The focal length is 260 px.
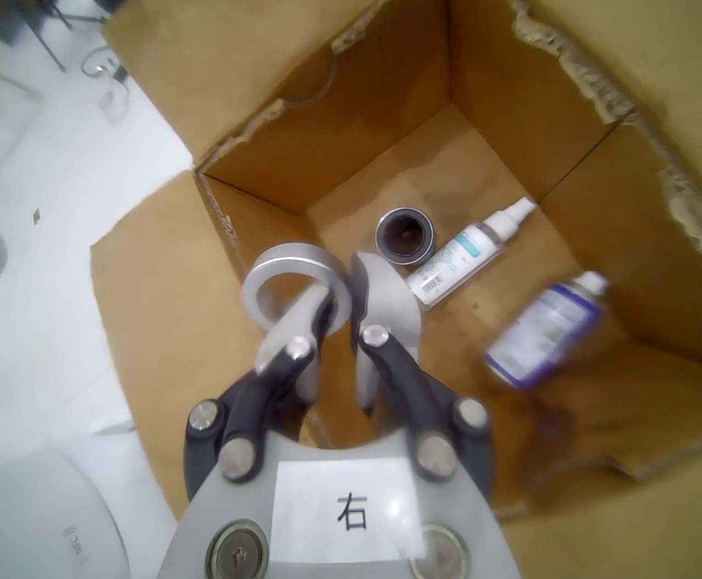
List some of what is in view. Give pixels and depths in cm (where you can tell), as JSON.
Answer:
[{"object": "metal ring", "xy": [296, 256]}, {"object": "spray bottle", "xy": [463, 254], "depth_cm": 24.2}, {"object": "box", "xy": [520, 110], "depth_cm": 18.2}]

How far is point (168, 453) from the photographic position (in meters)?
0.18

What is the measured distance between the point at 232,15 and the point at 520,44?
18.3cm

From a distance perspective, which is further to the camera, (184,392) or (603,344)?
(603,344)

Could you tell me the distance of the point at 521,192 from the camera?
0.25 meters

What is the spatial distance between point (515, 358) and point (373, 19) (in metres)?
0.28

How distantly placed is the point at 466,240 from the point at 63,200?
9.543 ft

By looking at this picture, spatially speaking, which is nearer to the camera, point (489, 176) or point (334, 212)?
point (489, 176)

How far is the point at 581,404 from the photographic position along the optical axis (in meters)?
0.18

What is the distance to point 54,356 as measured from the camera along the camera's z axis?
6.154 feet

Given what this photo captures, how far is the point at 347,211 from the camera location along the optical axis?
0.33m

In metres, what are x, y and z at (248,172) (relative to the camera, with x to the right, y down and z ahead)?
(-0.086, -0.097, 0.235)

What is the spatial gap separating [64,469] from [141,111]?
218.1 cm

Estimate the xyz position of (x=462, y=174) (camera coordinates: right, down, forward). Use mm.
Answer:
(125, -113, 274)

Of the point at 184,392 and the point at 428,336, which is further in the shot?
the point at 428,336

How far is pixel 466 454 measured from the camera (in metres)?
0.06

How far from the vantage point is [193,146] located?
202 mm

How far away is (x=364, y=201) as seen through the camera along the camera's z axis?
0.32 m
